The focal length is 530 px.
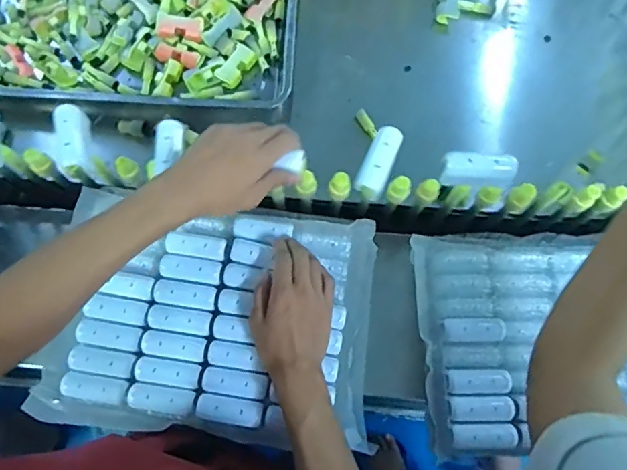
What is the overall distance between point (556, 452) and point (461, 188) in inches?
13.18

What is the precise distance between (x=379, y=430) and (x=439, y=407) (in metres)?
0.871

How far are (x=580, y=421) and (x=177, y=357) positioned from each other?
1.401ft

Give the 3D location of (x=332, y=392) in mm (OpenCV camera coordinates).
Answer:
(21, 186, 623)

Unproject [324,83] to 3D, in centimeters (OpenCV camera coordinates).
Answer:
(1.7, -25.5, 88.8)

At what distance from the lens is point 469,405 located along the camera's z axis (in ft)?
2.131

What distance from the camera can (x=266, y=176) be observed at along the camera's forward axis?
55.0 cm

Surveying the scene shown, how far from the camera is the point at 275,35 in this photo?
0.910 m

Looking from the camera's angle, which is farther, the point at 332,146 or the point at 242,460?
the point at 332,146

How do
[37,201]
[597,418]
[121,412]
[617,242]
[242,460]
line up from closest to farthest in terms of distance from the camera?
[597,418]
[617,242]
[242,460]
[121,412]
[37,201]

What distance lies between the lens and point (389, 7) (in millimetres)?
1118

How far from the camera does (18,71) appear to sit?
2.852 ft

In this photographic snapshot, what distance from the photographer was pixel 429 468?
1377mm

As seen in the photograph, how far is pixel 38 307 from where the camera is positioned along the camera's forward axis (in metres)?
0.463

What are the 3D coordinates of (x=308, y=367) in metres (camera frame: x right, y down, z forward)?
(-0.006, 0.143, 0.573)

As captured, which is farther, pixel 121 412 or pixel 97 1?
pixel 97 1

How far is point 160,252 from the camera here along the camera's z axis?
0.667 metres

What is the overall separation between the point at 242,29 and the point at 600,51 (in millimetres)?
664

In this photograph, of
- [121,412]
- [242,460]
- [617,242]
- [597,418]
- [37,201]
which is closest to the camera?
[597,418]

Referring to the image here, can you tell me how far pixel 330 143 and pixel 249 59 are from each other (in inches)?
7.79

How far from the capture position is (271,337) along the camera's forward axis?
58.7 centimetres

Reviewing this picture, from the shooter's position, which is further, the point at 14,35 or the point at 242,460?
the point at 14,35

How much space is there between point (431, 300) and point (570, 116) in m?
0.582
